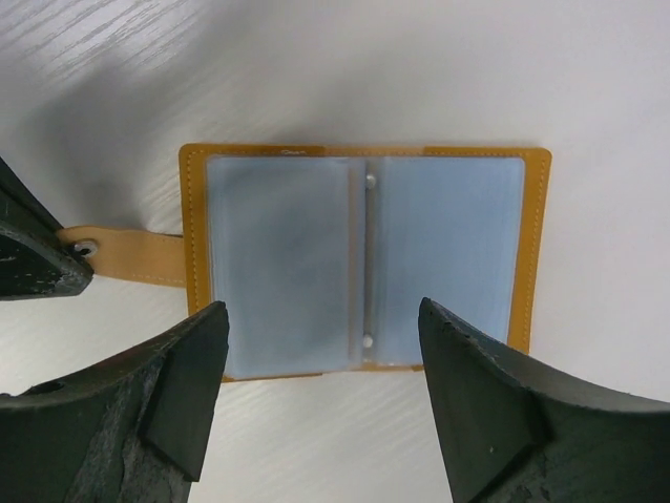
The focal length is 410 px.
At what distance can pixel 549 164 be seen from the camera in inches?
7.39

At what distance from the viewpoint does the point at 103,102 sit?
0.162 metres

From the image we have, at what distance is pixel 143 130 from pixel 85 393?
0.414ft

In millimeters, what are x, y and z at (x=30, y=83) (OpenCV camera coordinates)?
(-118, -65, 158)

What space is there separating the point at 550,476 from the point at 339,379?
136mm

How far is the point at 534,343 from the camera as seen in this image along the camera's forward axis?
0.205 meters

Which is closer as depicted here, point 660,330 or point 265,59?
point 265,59

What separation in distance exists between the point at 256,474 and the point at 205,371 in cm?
11.5

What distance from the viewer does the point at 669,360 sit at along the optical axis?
0.217 metres

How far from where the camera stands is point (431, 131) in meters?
0.179

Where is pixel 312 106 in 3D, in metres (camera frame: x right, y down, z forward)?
(-0.009, -0.060, 0.171)

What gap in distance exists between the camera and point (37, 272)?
0.137m

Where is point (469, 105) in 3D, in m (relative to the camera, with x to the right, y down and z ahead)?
(0.059, -0.063, 0.178)

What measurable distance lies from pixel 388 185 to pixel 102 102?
0.120m

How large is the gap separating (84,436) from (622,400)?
0.280 feet

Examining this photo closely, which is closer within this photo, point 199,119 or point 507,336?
point 199,119

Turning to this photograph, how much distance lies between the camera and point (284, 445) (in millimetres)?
201

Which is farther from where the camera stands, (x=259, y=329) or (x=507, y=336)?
(x=507, y=336)

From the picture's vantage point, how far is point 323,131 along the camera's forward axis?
0.174m

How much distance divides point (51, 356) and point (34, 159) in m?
0.086

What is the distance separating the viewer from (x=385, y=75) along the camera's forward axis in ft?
0.564
